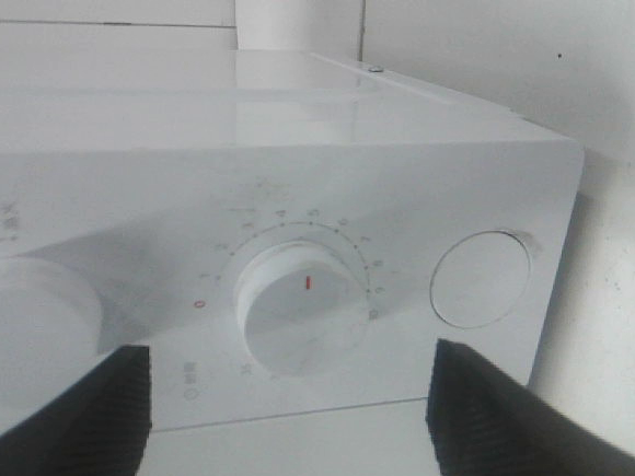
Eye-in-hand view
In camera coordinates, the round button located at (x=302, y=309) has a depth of 15.0 centimetres.
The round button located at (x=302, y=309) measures 3.4 centimetres across.
